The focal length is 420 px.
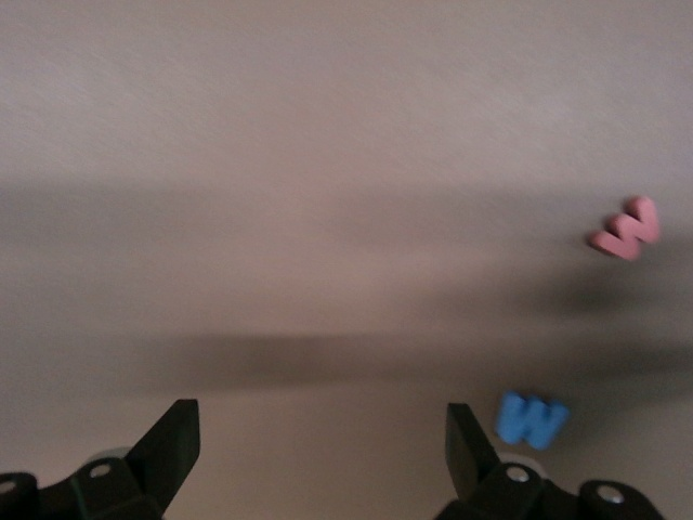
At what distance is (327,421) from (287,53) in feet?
0.66

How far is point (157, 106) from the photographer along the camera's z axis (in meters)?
0.20

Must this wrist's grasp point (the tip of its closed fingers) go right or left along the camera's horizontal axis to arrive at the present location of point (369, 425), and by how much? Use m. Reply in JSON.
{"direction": "right", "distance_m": 0.022}

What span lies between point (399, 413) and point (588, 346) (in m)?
0.12

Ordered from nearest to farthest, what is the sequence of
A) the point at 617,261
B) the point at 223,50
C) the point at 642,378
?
1. the point at 223,50
2. the point at 617,261
3. the point at 642,378

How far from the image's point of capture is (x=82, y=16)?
0.19 meters

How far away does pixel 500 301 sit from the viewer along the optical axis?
24.0 centimetres

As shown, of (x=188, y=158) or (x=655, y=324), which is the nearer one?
(x=188, y=158)

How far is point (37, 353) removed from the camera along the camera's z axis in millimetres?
221

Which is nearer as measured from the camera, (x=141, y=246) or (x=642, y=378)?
(x=141, y=246)

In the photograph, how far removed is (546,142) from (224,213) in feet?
0.56

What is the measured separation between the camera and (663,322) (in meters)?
0.25

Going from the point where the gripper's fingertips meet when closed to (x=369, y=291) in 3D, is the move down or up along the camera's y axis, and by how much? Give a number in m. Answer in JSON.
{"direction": "up", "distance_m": 0.047}

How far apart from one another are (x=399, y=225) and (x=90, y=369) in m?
0.18

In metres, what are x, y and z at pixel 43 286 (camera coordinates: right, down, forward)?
(-0.157, 0.011, 0.213)

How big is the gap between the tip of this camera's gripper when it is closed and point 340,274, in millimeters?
85

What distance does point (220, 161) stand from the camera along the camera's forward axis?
0.21 m

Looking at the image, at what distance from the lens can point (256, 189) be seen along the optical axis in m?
0.21

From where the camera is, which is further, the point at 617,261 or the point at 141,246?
the point at 617,261

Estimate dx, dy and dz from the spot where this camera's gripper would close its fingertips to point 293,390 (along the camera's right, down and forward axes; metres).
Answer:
(-0.022, 0.010, 0.076)

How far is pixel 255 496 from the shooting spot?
0.834 ft

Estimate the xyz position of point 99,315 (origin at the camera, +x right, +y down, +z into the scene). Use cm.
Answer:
(-13.2, 2.7, 21.9)

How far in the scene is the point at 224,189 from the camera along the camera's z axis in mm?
210

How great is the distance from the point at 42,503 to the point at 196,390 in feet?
0.45

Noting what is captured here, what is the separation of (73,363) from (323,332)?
13.6 centimetres

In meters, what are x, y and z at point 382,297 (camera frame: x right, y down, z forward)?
(0.018, 0.018, 0.232)

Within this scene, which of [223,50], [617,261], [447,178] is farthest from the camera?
[617,261]
